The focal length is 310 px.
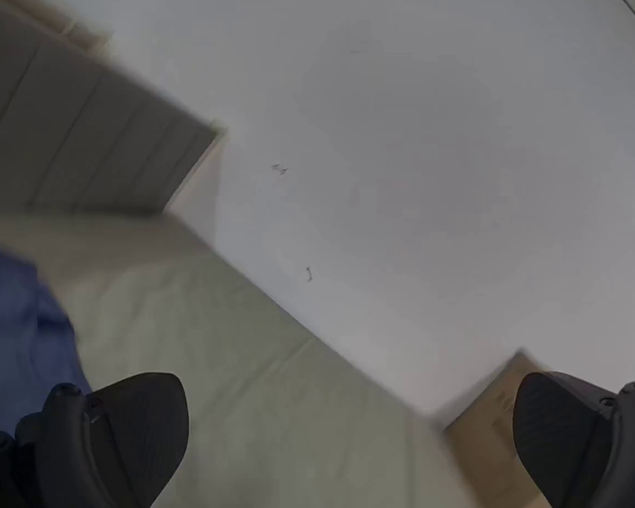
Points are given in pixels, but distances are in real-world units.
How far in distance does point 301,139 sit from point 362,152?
0.226 m

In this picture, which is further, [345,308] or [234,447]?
[345,308]

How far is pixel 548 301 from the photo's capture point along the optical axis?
3.609 feet

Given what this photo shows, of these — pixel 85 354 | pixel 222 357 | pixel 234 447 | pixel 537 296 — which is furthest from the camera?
pixel 537 296

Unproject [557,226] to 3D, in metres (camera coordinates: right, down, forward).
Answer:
(1.003, -0.101, 1.053)

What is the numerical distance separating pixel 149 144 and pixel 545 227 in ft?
4.732

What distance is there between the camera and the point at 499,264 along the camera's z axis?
1.096 metres

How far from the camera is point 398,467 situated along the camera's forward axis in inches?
28.76

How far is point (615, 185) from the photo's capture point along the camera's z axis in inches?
39.30

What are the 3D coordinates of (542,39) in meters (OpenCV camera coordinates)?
(0.993, -0.962, 0.934)

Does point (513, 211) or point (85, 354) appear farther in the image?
point (513, 211)

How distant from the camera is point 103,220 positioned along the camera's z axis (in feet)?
2.156

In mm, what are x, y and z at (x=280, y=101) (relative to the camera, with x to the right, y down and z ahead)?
(-149, -563, 1069)

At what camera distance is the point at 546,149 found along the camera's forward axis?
3.325ft

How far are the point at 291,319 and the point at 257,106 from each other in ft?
2.618

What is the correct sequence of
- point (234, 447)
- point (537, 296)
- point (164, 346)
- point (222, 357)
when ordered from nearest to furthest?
point (234, 447)
point (164, 346)
point (222, 357)
point (537, 296)

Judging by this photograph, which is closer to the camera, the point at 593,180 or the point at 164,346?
the point at 164,346

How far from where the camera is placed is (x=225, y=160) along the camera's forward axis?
111.3 cm

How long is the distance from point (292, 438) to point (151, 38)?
1560 mm

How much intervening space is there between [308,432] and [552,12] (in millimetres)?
1939

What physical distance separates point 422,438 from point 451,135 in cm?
116.1

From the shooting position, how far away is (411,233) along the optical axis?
3.626ft

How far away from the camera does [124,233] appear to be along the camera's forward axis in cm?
70.0
